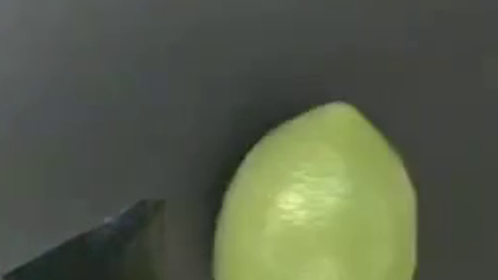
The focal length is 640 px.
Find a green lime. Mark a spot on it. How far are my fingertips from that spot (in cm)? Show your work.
Where the fingertips would meet: pixel (357, 230), depth ≈ 11.0 cm
Green lime: pixel (317, 217), depth ≈ 13.9 cm
Forward = object depth - fingertip depth = 13.9 - 11.0 = 2.9 cm
Right of the fingertips ≈ -0.6 cm
Down from the fingertips ≈ 0.2 cm
Distance = √(forward² + right² + down²) = √(2.9² + (-0.6)² + 0.2²) = 3.0 cm
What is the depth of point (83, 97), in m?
0.157
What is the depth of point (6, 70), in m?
0.150
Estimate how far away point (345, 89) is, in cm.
18.1
